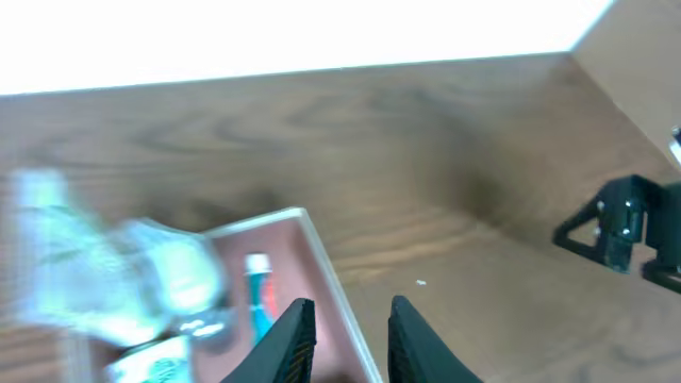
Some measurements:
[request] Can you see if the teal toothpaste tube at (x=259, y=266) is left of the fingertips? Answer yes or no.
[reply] yes
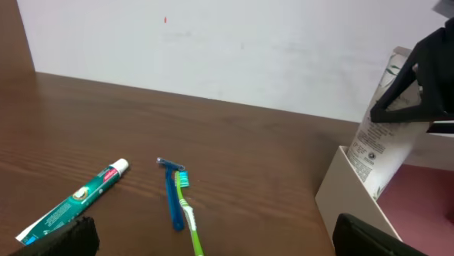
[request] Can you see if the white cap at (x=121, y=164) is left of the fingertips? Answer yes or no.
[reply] yes
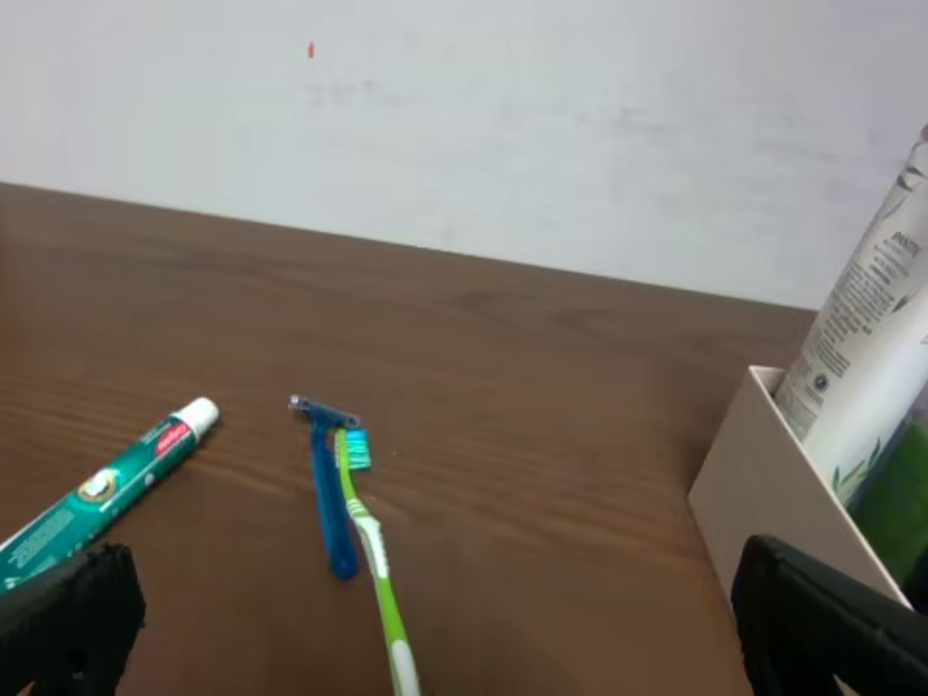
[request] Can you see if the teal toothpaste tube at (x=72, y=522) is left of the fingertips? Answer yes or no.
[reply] yes
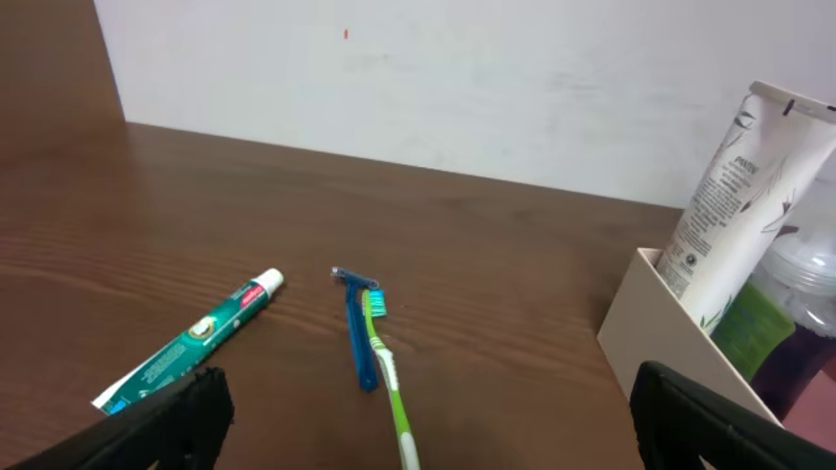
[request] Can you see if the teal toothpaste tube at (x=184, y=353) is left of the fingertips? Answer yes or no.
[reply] yes
